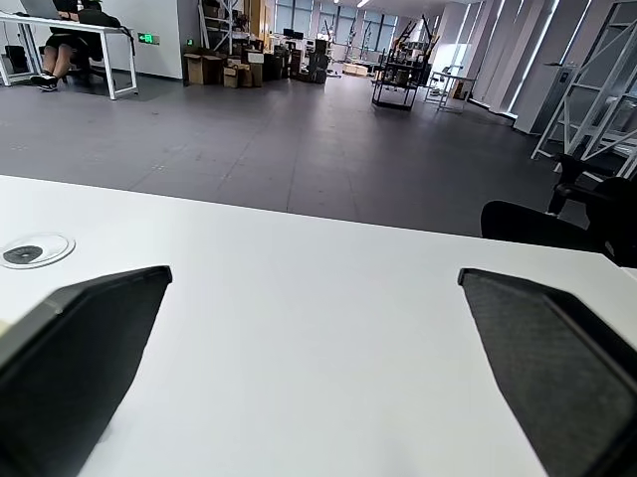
### Looking at this photo, what's the depth of the port located at (25,250)?
(A) 49.9 centimetres
(B) 27.6 centimetres
(B) 27.6 centimetres

### At what distance from the camera does the spot at (380,369) appear?
(A) 11.7 centimetres
(B) 23.6 centimetres
(B) 23.6 centimetres

### Looking at this photo, is the spot at (71,319) or the spot at (179,461) farther from where the picture was taken?
(A) the spot at (179,461)
(B) the spot at (71,319)
(A) the spot at (179,461)

